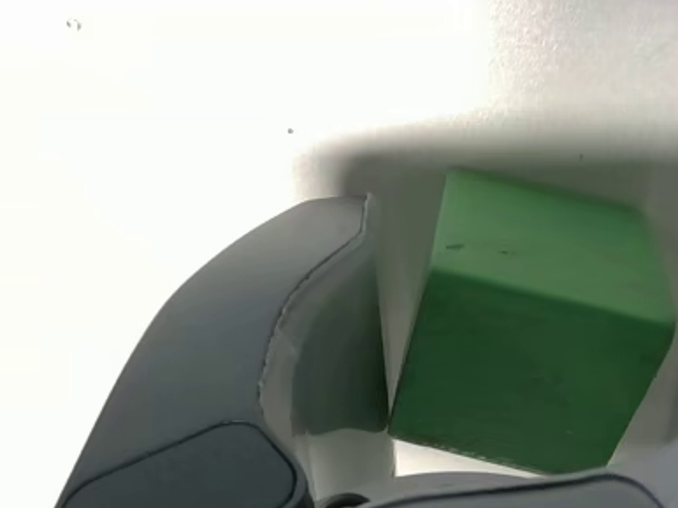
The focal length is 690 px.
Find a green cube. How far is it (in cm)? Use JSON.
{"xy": [531, 320], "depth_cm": 10.7}
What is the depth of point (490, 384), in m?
0.113
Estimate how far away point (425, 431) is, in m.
0.119
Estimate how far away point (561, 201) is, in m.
0.133
